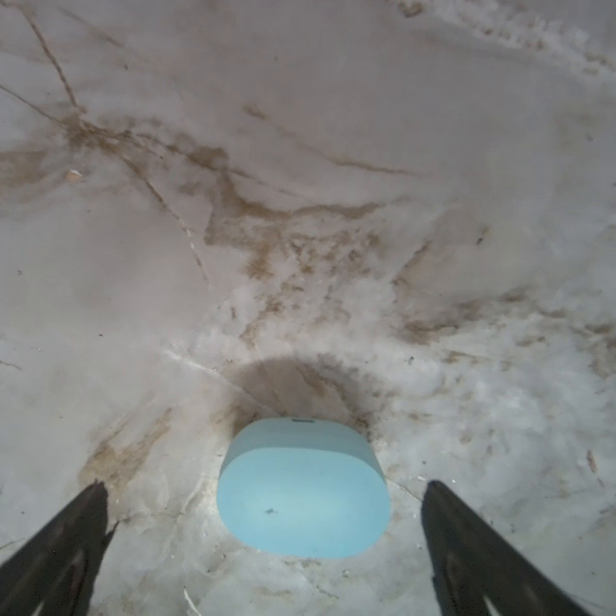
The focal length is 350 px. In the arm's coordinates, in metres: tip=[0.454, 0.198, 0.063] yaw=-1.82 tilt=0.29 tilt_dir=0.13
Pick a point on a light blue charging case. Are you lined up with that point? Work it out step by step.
Light blue charging case: at (301, 482)
Where the gripper would land: (274, 455)
Gap right in the image ≈ 0.009 m
Gap up in the image ≈ -0.009 m
Image right, in the arm's axes = (cos(yaw), sin(yaw)) = (cos(-1.82), sin(-1.82)) = (-0.247, -0.969)
Image up, in the arm's axes = (-sin(yaw), cos(yaw)) = (0.969, -0.247)
Move = gap right × image right + gap up × image up = 0.009 × (-0.247, -0.969) + (-0.009) × (0.969, -0.247) = (-0.011, -0.006) m
Goal = tip + move = (0.454, 0.198) + (-0.011, -0.006) = (0.443, 0.192) m
Distance to move = √((-0.011)² + (-0.006)²) = 0.013 m
Lined up (within 0.02 m)? 0.013 < 0.02, so yes
